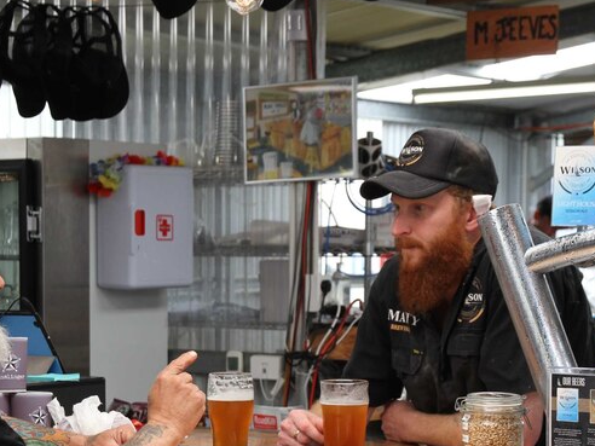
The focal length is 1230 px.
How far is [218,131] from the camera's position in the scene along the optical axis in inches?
260

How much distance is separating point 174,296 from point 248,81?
129 centimetres

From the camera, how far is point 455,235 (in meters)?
3.18

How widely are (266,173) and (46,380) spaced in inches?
114

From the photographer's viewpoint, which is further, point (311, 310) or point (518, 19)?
point (518, 19)

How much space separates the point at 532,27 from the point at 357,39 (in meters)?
4.51

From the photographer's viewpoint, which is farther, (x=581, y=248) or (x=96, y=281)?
(x=96, y=281)

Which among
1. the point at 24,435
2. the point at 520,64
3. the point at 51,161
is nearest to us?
the point at 24,435

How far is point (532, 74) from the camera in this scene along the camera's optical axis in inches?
513

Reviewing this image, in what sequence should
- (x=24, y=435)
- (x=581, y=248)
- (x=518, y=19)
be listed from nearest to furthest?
(x=581, y=248)
(x=24, y=435)
(x=518, y=19)

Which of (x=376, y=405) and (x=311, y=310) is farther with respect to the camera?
(x=311, y=310)

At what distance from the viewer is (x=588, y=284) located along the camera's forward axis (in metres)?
10.4

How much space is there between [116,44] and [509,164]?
11.6 metres

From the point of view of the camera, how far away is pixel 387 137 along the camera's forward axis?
15.8 m

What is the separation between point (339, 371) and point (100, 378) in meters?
2.08

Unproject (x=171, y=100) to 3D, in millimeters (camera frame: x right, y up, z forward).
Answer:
(-703, 679, 6817)

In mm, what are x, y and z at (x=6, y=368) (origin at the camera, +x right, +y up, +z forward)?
(-679, -339, 2843)

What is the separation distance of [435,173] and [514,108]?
44.9 feet

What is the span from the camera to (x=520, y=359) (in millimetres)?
2895

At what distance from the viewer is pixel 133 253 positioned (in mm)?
6270

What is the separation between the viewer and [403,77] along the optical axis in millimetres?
11867

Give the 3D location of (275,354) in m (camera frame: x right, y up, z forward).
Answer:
(-0.12, -0.69, 6.37)

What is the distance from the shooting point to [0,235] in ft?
21.4
